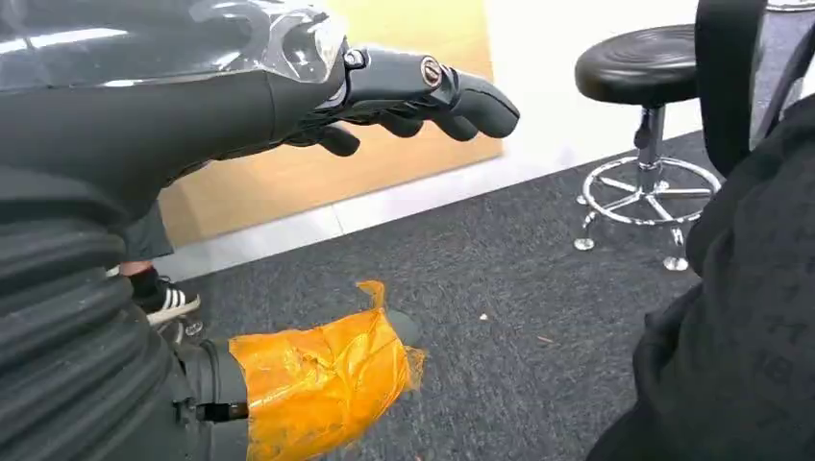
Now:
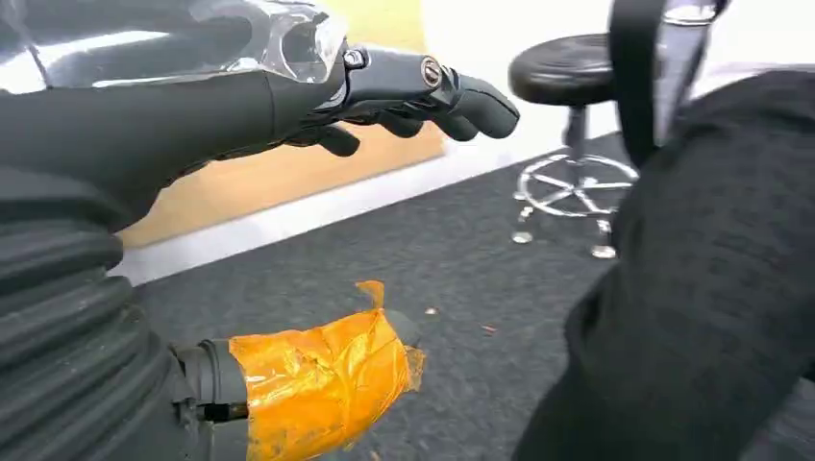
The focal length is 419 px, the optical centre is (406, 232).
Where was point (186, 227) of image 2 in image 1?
[249, 221]
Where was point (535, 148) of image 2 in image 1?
[603, 149]
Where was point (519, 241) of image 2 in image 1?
[581, 248]
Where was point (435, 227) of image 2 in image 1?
[492, 229]
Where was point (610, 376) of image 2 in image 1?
[688, 423]
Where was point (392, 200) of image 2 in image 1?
[448, 200]
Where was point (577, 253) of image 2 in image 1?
[644, 263]
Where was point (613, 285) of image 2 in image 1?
[696, 315]
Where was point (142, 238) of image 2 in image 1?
[210, 230]
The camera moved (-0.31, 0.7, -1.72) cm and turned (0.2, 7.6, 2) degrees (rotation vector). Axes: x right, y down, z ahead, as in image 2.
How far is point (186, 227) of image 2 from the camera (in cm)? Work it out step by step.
Match in image 1: (249, 221)
Lens distortion: small
With the camera's turn undone = (249, 221) rotated by (-0.2, -7.6, -2) degrees = (182, 229)
Shift in x = 182 - 186 = -4 px, too small to triangulate
Estimated depth ~ 151.5 cm
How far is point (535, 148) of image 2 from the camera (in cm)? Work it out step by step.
Match in image 1: (603, 149)
Lens distortion: small
With the camera's turn undone = (603, 149) rotated by (-0.2, -7.6, -2) degrees = (536, 149)
Shift in x = 536 - 535 = 1 px, too small to triangulate
Estimated depth ~ 158.4 cm
